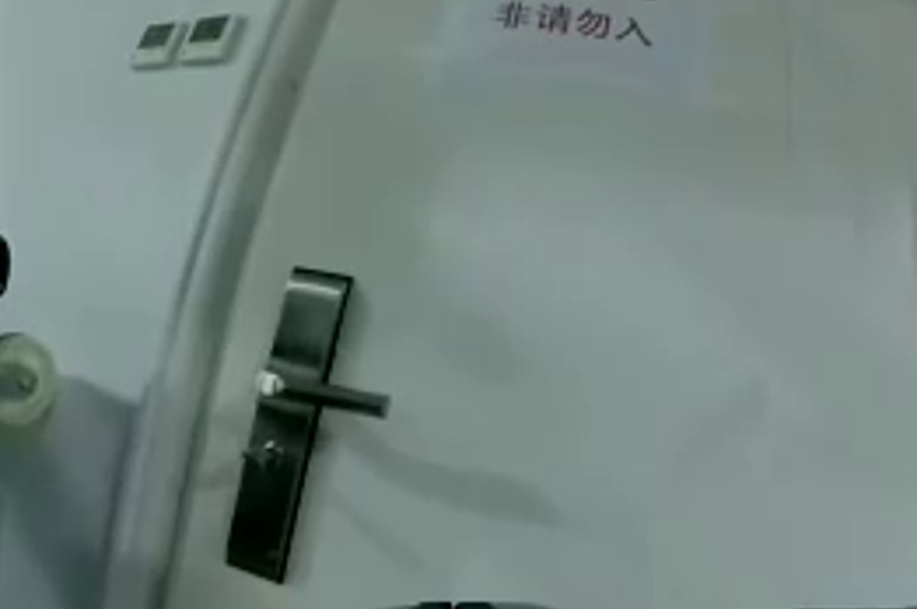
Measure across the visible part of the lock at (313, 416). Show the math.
Physical span ≈ 31.8 cm
Opposite edges: (265, 580), (352, 289)
Span in the image = sqrt((352 - 265)^2 + (580 - 289)^2) = 304 px
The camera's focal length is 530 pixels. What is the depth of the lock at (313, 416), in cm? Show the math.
Distance = focal length * physical span / span in the image = 530 * 31.8 / 304 = 55.4 cm
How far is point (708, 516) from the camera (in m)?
0.443
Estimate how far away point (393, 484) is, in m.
0.504
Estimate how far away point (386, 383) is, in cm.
52.1
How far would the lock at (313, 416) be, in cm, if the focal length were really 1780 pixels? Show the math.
Distance = focal length * physical span / span in the image = 1780 * 31.8 / 304 = 186.2 cm
